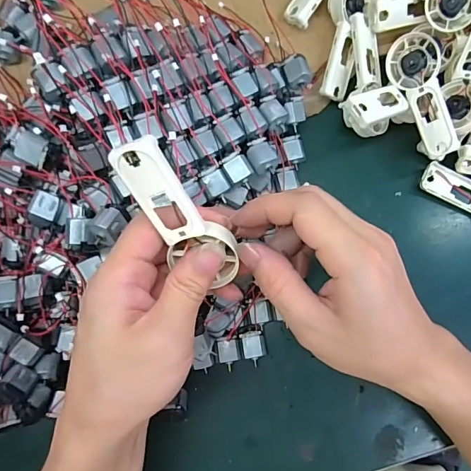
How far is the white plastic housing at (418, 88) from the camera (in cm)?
33.0
